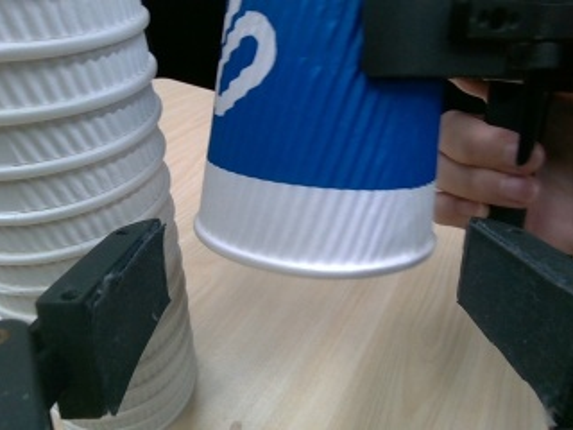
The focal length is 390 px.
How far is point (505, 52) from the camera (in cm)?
9.2
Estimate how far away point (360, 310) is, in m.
0.281
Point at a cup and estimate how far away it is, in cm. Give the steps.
Pixel: (316, 210)
Edges: (212, 132), (436, 143)
Apparent size = √((436 − 212)² + (143 − 132)²) = 224 px
Physical size ≈ 6.1 cm
Depth = focal length × physical size ÷ apparent size = 390 × 6.1 ÷ 224 = 10.6 cm
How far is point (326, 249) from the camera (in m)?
0.098
